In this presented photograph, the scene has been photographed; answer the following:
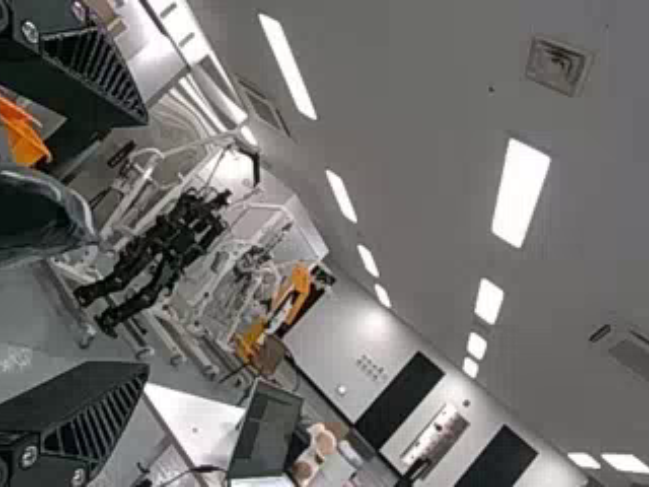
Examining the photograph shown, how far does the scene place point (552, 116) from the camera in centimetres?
235.4

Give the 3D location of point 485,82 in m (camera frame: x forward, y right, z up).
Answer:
(2.516, 0.910, 0.914)

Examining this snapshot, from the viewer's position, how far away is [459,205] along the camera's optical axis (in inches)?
152.54

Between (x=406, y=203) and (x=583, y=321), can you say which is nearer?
(x=583, y=321)

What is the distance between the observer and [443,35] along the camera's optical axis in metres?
2.48

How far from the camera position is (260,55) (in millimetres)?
4490

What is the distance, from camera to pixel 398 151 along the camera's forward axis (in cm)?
392.1

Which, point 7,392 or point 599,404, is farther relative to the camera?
point 599,404

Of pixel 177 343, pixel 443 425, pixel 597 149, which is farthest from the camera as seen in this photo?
pixel 443 425

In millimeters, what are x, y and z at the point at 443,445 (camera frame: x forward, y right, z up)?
(7469, 1986, -3397)

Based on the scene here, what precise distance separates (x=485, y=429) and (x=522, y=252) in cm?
500.5

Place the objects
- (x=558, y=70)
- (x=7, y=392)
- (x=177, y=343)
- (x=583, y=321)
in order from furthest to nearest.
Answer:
1. (x=177, y=343)
2. (x=583, y=321)
3. (x=558, y=70)
4. (x=7, y=392)

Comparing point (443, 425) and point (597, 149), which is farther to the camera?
point (443, 425)

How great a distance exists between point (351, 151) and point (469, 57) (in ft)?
7.47

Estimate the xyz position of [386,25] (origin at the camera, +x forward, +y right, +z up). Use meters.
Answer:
(2.774, 0.387, 1.376)

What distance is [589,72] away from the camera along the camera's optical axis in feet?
6.59

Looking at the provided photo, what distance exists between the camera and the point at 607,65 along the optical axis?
191.5 centimetres

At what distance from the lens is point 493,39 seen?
7.340 feet

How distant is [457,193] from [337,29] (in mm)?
1618

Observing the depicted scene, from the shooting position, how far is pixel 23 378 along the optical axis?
199.8 cm

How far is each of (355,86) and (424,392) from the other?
18.565 ft

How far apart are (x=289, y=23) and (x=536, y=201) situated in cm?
238.8

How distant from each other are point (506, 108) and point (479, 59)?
1.087 feet
